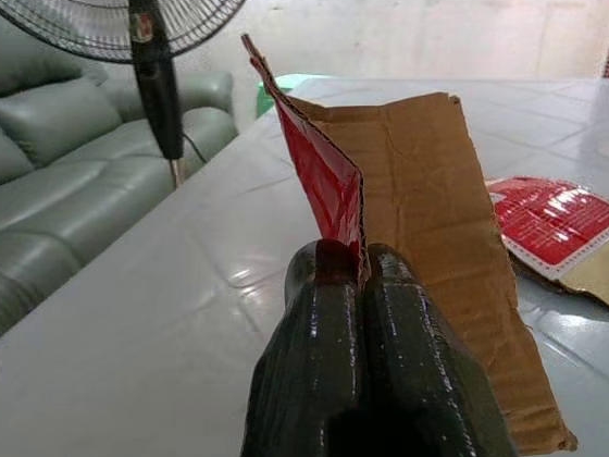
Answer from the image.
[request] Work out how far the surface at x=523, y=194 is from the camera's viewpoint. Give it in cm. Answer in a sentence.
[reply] The surface at x=523, y=194 has a depth from the camera of 27.0 centimeters.
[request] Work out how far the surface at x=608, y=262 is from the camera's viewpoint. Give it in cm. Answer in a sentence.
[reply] The surface at x=608, y=262 has a depth from the camera of 21.2 centimeters.
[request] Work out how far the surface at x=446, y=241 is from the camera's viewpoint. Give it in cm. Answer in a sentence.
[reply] The surface at x=446, y=241 has a depth from the camera of 13.4 centimeters.
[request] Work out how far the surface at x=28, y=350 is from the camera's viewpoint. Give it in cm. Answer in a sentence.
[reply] The surface at x=28, y=350 has a depth from the camera of 20.2 centimeters.
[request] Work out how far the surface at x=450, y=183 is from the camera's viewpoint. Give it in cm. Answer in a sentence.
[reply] The surface at x=450, y=183 has a depth from the camera of 14.2 centimeters.
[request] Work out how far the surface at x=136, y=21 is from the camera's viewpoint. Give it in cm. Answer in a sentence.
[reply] The surface at x=136, y=21 has a depth from the camera of 66.2 centimeters.
